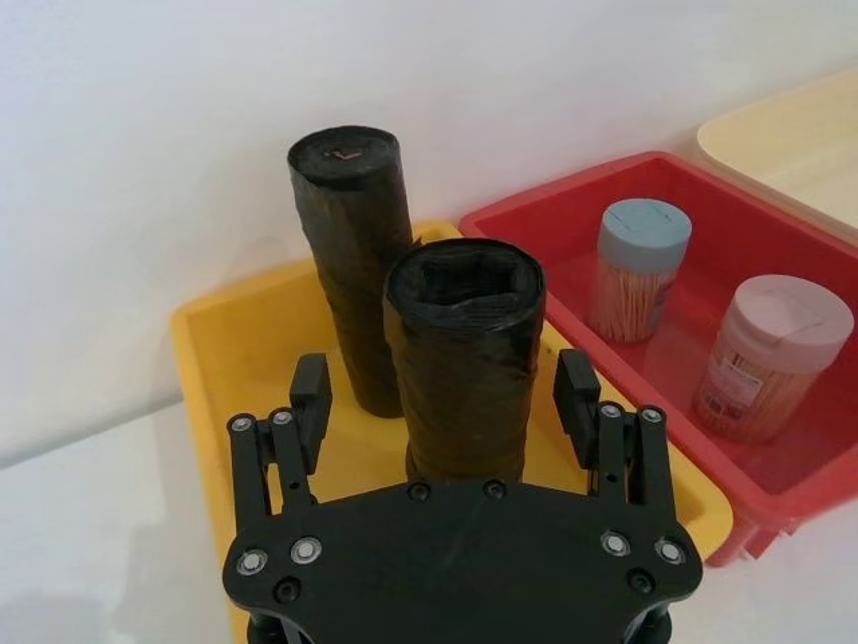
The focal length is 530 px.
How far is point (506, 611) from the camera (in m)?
0.095
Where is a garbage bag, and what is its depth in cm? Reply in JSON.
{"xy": [463, 364], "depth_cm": 15.1}
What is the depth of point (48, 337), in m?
0.277
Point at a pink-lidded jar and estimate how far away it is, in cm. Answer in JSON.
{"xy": [778, 356], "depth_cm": 24.4}
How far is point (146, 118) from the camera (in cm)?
23.2
